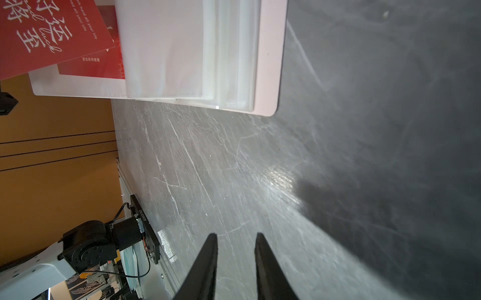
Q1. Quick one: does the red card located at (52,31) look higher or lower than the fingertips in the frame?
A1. higher

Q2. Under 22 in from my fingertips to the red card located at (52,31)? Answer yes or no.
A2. yes

